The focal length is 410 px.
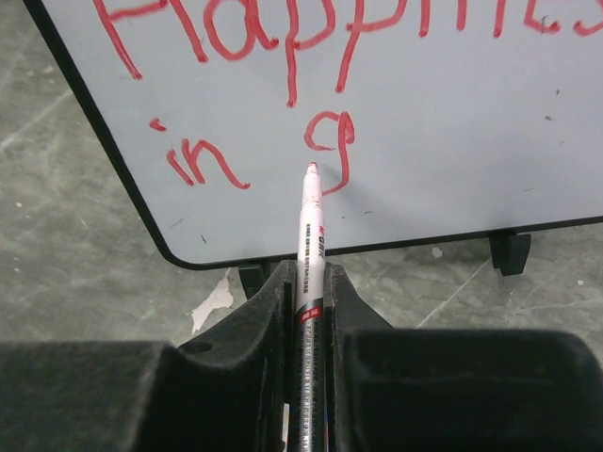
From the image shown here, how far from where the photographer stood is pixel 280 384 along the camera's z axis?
0.102m

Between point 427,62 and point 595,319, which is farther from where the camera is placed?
point 595,319

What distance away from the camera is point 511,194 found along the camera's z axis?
0.224 m

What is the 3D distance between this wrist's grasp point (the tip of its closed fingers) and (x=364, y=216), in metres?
0.091

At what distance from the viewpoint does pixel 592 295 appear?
0.836 ft

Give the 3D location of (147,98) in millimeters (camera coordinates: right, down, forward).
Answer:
(-65, -54, 178)

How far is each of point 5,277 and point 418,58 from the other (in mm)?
290

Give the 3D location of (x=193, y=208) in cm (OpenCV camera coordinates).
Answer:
(-5.7, -0.9, 22.2)

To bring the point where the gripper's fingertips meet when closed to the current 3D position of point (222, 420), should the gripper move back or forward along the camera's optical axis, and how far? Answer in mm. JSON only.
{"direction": "back", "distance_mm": 92}

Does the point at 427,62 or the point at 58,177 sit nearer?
the point at 427,62

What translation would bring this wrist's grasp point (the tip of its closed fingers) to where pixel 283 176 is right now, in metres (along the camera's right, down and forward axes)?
(-0.014, -0.043, 0.061)

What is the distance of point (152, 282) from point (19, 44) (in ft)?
0.685

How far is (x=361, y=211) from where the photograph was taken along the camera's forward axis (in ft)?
0.752

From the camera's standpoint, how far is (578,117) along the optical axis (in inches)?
7.29

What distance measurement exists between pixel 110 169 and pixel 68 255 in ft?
0.210

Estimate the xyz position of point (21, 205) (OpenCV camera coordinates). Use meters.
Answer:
(-0.191, -0.014, 0.292)

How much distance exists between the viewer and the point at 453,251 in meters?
0.266

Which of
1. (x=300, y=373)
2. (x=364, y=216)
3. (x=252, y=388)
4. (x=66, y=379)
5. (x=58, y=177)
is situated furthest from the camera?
(x=58, y=177)

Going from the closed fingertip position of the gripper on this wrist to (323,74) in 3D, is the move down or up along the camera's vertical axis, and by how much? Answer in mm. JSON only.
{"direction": "up", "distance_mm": 83}

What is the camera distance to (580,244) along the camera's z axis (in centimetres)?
26.2

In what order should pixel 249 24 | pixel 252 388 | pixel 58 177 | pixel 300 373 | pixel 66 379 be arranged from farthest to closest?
1. pixel 58 177
2. pixel 249 24
3. pixel 300 373
4. pixel 252 388
5. pixel 66 379

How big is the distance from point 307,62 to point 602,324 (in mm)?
248

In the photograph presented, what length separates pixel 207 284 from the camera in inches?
10.79

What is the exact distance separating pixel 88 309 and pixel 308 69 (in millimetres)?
213

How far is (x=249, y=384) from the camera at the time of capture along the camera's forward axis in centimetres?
6.8

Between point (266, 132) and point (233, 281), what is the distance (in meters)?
0.118

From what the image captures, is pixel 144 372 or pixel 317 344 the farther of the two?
pixel 317 344
